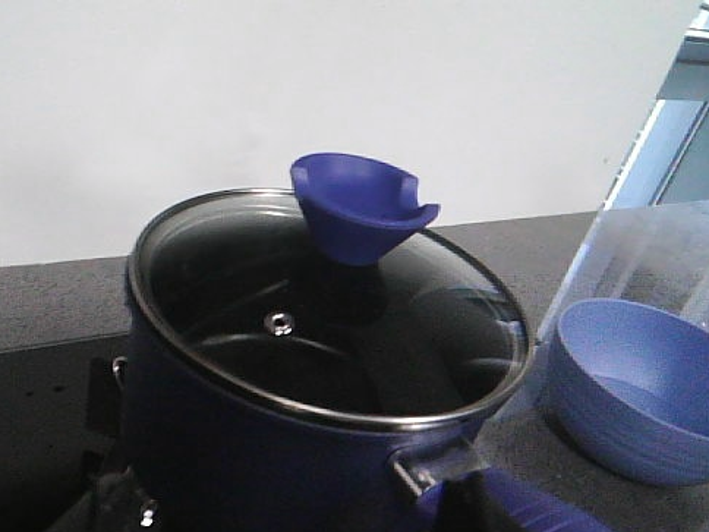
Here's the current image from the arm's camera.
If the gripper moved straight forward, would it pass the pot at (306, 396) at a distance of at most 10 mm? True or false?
False
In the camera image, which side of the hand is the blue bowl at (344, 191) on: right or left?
right
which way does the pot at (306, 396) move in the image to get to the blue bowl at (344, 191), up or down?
up
